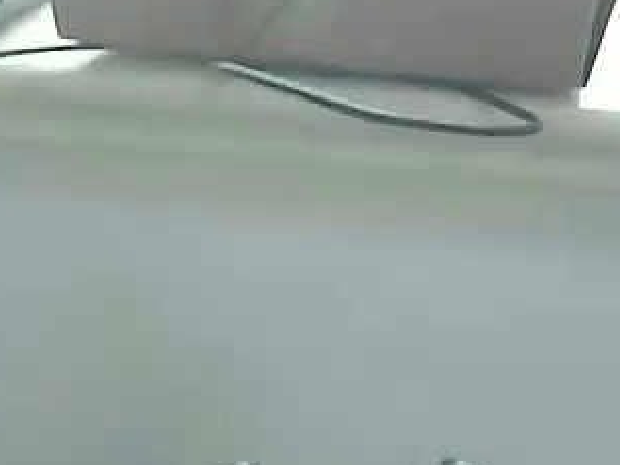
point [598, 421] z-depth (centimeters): 38.3
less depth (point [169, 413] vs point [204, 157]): point [204, 157]
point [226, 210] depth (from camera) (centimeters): 37.7
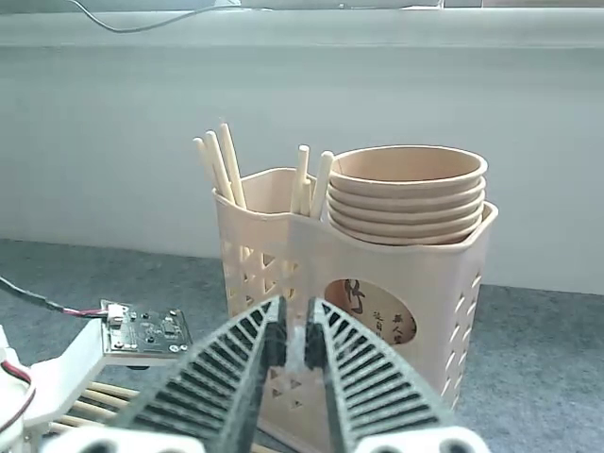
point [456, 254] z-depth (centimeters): 17.7
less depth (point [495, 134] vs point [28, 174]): point [495, 134]
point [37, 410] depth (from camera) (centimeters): 17.6
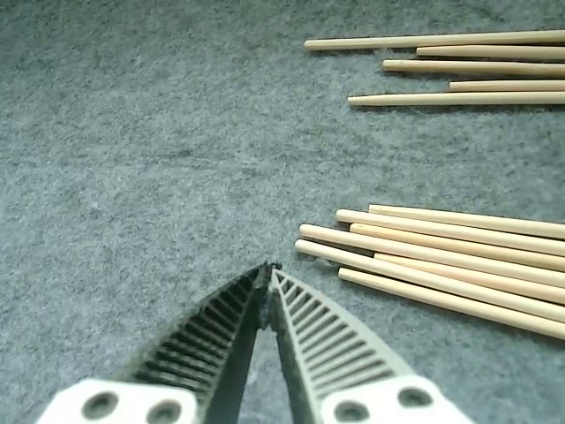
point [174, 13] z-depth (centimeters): 28.9
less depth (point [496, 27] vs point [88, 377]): point [88, 377]
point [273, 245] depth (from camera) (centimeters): 18.8
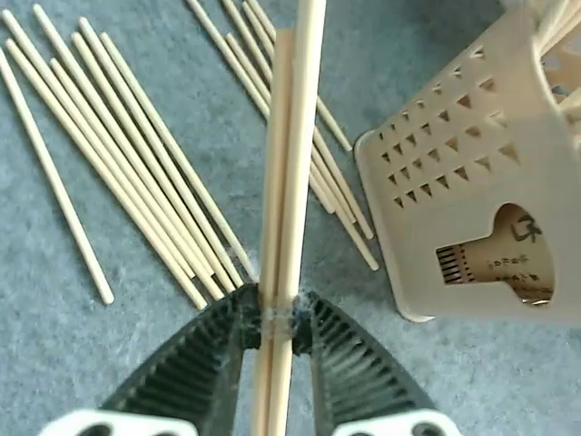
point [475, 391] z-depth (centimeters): 30.3
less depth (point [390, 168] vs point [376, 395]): point [376, 395]
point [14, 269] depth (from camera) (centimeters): 22.2
